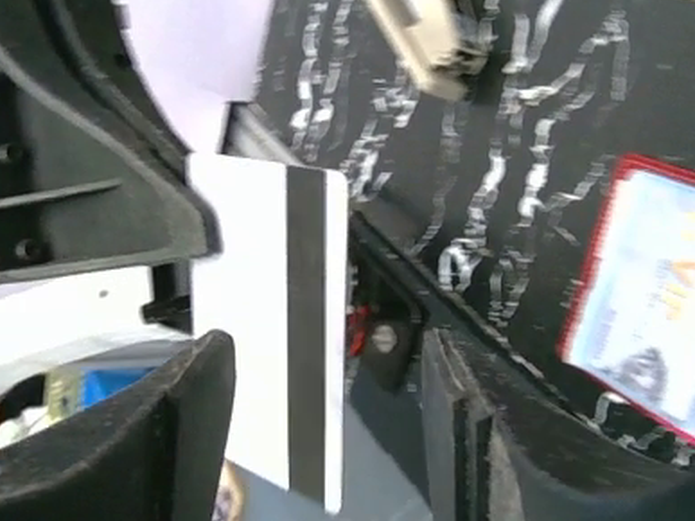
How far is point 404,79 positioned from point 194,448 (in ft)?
1.319

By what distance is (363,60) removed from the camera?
0.531 meters

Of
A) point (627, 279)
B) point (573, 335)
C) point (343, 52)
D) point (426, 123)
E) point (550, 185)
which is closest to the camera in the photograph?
point (627, 279)

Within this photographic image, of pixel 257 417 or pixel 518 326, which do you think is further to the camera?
pixel 518 326

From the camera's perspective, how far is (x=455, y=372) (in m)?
0.116

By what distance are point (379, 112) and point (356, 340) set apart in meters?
0.166

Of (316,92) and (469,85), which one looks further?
(316,92)

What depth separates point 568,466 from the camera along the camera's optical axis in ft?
0.241

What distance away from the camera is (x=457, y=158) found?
43.0 cm

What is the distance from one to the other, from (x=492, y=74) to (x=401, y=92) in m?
0.094

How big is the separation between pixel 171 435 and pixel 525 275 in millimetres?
302

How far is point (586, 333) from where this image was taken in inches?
12.75

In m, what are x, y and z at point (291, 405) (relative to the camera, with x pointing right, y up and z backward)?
(-0.014, -0.036, -0.175)

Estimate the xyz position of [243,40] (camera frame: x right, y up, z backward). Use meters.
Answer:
(-0.105, 0.223, -0.718)

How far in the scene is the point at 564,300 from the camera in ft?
1.155

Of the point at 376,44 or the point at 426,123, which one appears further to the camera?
the point at 376,44

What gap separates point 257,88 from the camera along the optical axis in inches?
28.06

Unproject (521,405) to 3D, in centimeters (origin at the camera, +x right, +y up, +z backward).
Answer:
(2.4, -2.0, -9.7)

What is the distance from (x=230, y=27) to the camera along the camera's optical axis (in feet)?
2.323

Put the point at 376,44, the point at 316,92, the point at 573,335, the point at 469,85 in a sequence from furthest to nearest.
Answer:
the point at 316,92 → the point at 376,44 → the point at 469,85 → the point at 573,335

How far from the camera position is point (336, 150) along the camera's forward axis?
562 mm

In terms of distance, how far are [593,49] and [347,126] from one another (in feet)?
0.789

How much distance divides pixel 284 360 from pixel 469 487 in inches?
3.13
